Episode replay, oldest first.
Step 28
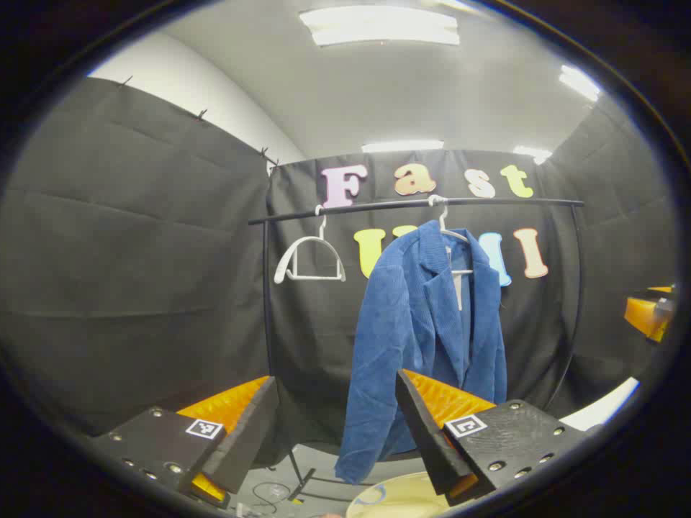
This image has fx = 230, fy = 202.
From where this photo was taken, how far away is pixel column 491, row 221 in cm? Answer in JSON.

{"value_cm": 106}

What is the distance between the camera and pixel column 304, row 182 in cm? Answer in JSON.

{"value_cm": 136}

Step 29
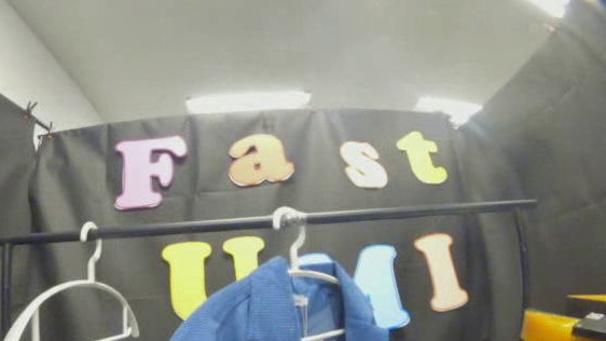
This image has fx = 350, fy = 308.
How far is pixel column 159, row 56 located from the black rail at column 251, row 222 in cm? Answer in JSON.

{"value_cm": 241}

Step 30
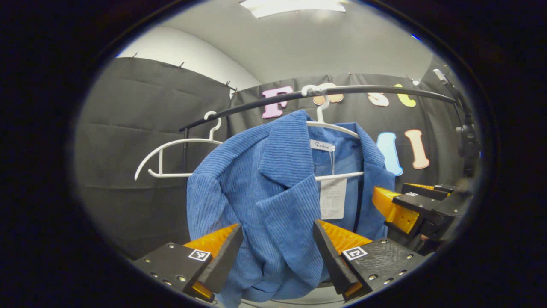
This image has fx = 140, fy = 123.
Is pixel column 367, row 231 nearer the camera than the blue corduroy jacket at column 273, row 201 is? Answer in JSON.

{"value": false}

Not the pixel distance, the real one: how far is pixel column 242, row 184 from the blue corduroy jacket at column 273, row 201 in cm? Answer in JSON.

{"value_cm": 4}

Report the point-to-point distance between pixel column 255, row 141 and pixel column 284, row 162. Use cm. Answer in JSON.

{"value_cm": 5}

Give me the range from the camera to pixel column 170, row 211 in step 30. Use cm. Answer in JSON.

{"value_cm": 60}

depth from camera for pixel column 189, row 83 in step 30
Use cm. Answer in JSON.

{"value_cm": 85}

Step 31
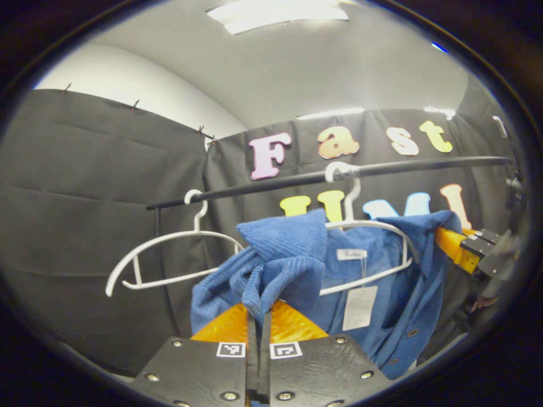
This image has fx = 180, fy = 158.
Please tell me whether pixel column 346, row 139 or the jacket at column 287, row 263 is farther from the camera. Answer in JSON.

{"value": "pixel column 346, row 139"}

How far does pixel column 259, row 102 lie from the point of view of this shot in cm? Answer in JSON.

{"value_cm": 221}

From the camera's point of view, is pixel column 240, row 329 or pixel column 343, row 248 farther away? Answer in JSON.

{"value": "pixel column 343, row 248"}

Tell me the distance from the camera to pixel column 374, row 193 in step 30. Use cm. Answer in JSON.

{"value_cm": 17}

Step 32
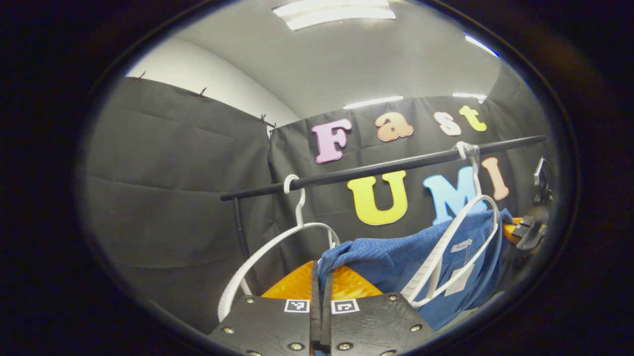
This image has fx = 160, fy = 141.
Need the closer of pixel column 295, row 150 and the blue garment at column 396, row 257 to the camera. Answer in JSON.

{"value": "blue garment at column 396, row 257"}

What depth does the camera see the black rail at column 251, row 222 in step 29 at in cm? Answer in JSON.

{"value_cm": 47}

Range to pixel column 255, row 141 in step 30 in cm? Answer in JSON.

{"value_cm": 16}

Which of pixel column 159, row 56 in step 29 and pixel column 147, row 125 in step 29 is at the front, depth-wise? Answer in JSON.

{"value": "pixel column 147, row 125 in step 29"}

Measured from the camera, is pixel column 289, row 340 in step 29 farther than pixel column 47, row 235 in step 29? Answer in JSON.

{"value": false}

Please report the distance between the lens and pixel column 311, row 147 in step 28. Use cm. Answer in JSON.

{"value_cm": 283}

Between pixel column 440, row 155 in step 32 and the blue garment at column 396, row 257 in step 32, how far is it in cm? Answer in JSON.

{"value_cm": 17}

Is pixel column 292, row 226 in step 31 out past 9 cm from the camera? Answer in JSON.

{"value": true}

